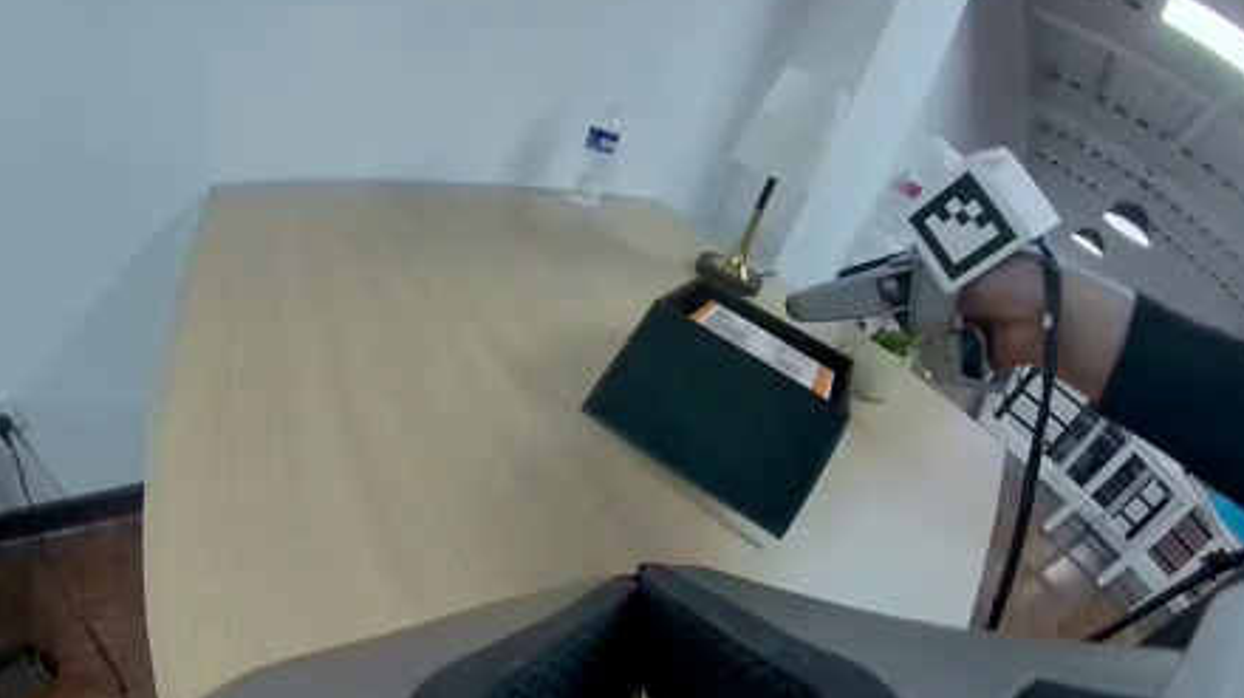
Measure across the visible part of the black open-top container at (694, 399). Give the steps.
Real size ≈ 19.7 cm
Edge pixels: (631, 333), (827, 457)
Size in the image = √((827 - 631)² + (457 - 333)²) = 232 px
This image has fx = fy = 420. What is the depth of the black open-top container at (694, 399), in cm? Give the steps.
Distance = focal length · real size / size in the image = 420 · 19.7 / 232 = 35.7 cm
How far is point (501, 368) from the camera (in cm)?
36.9
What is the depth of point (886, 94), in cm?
85.7
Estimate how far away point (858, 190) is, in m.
1.005
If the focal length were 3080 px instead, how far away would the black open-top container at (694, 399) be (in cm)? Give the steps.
Distance = focal length · real size / size in the image = 3080 · 19.7 / 232 = 261.5 cm
